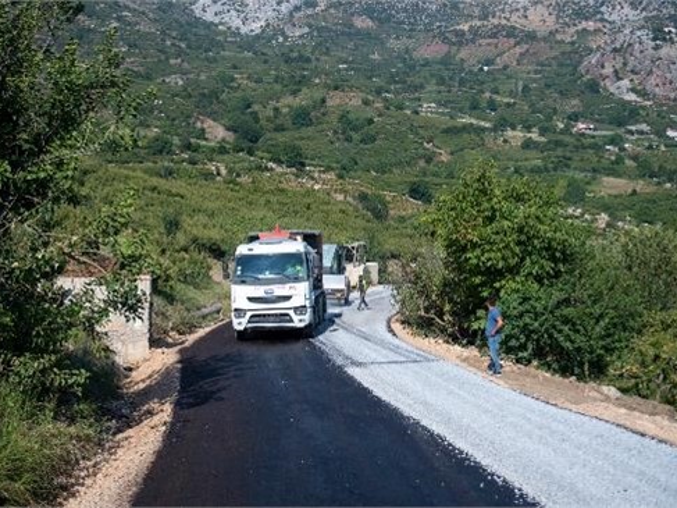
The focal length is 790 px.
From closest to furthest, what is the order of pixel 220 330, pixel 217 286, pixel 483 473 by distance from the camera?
pixel 483 473 → pixel 220 330 → pixel 217 286

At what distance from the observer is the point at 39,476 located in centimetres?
797

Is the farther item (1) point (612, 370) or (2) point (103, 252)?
(1) point (612, 370)

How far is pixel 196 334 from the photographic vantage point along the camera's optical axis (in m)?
24.3

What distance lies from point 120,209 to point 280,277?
1074 cm

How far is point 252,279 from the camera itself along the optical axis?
69.2ft

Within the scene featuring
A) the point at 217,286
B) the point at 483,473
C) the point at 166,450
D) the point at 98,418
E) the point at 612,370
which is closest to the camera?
the point at 483,473

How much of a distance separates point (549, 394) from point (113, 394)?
7506mm

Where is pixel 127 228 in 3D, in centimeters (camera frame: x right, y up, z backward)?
(-284, 34, -1071)

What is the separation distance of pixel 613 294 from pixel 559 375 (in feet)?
7.12

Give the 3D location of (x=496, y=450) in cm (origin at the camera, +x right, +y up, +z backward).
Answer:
(178, -220, -882)

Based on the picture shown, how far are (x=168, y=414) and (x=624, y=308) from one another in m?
10.3

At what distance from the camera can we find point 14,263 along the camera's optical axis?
32.5ft

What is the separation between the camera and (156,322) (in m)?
22.9

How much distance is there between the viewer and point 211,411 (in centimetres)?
1185

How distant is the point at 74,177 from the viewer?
1054cm

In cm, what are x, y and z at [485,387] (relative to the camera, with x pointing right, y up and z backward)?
(249, -225, -1323)

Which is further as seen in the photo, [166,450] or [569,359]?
[569,359]

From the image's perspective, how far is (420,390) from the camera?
1273 centimetres

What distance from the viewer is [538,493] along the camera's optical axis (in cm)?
725

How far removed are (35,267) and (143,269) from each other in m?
1.33

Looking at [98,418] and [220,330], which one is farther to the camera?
[220,330]

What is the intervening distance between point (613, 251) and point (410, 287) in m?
6.23
